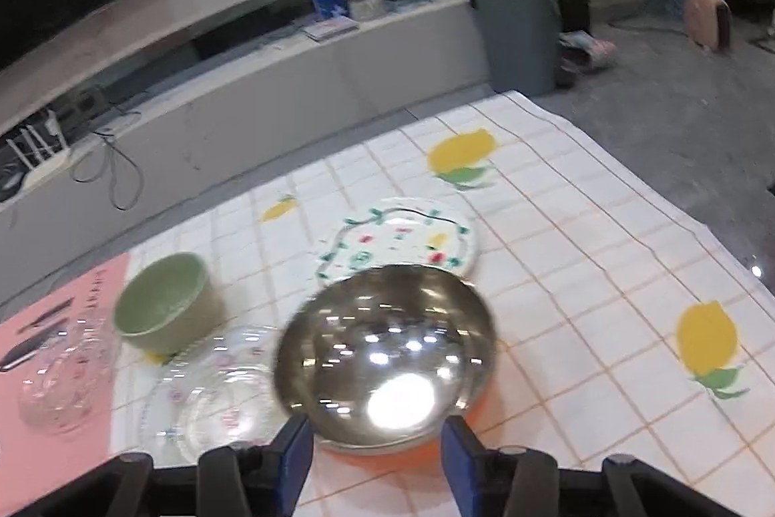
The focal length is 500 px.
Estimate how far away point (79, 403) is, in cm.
39.8
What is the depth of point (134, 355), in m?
0.42
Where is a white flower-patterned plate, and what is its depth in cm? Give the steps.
Position in the image: (400, 245)
Edges: (327, 244), (475, 234)
Size in pixels = √((475 - 327)² + (244 - 234)²) = 148 px
Real size ≈ 13.0 cm
Distance from the camera = focal length × real size / size in pixels = 500 × 13.0 / 148 = 43.9 cm
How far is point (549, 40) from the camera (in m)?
1.29
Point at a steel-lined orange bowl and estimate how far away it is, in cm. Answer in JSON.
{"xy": [387, 352], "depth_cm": 29.2}
